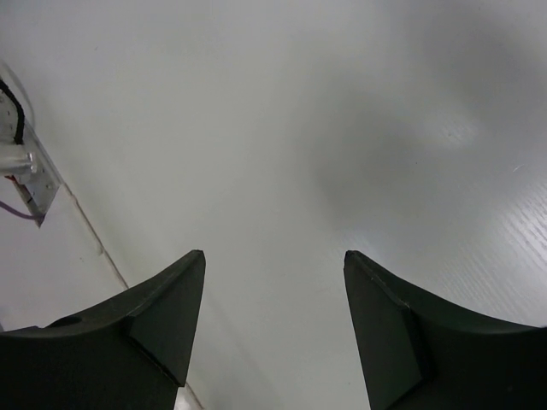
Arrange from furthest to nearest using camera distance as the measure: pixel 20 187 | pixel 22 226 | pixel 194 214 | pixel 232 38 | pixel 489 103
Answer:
pixel 22 226 > pixel 20 187 > pixel 194 214 > pixel 232 38 > pixel 489 103

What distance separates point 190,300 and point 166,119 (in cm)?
29.6

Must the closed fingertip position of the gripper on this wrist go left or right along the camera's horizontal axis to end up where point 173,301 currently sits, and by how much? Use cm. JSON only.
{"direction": "left", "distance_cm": 3.0}

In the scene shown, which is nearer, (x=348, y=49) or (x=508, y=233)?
(x=508, y=233)

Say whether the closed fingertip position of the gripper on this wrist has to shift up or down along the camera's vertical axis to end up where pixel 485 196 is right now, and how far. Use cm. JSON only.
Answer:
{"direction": "up", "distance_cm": 3.1}

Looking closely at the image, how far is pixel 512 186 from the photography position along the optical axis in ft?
0.73

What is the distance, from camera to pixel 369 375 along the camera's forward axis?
11.0 centimetres

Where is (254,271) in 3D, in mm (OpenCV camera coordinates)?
(-27, 65, 353)

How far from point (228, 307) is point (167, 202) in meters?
0.14

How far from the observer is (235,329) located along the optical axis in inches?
15.20

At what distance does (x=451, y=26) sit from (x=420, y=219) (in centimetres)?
13.5

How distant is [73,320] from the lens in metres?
0.07

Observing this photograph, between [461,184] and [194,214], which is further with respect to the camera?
[194,214]

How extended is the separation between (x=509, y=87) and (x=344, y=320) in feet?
0.73

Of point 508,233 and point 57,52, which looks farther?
point 57,52

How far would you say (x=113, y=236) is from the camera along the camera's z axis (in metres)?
0.47

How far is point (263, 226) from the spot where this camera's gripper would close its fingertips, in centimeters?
18.5

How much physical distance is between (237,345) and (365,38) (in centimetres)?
33.8

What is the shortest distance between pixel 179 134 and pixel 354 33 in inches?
8.17

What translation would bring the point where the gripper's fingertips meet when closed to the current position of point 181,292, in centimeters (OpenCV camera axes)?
(-3.0, 0.6, -3.7)

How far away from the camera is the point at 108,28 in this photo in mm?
390

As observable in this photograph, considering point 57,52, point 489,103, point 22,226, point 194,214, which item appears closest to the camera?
point 489,103

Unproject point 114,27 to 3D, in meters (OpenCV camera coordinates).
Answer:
(-0.192, -0.210, 0.385)

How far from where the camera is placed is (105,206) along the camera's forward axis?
46.7 centimetres

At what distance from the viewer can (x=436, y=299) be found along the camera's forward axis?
8.9cm

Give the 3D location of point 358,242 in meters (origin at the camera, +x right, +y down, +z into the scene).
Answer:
(0.067, 0.028, 0.287)

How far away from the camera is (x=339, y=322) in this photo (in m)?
0.31
